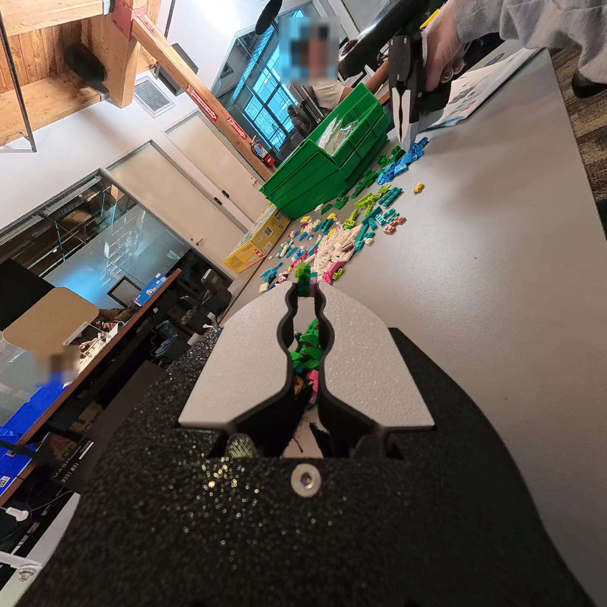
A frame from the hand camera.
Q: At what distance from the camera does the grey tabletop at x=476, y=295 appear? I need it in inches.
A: 6.5 inches.
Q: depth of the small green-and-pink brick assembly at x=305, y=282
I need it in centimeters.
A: 13.4 centimeters.
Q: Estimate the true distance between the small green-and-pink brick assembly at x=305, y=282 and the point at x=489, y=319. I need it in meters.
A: 0.110 meters.
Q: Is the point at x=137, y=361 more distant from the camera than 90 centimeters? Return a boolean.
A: True
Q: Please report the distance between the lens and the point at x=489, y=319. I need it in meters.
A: 0.148 meters.
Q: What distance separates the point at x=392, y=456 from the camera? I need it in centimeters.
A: 6.1 centimeters.
